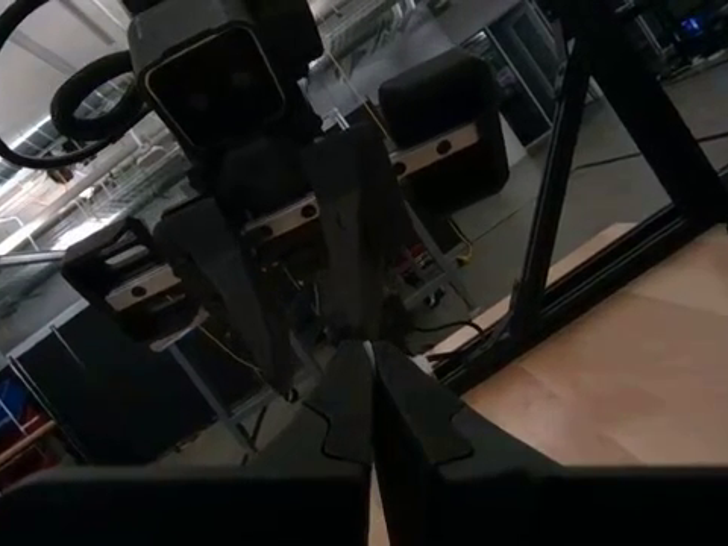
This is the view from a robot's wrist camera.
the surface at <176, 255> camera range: 0.181 m
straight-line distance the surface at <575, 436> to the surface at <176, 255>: 0.313 m
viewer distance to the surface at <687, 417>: 0.315 m
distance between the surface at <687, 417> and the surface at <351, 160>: 0.279 m
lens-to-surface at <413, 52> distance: 4.947 m
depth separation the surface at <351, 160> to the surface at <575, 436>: 0.187 m
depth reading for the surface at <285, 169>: 0.198 m
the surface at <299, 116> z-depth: 0.201 m
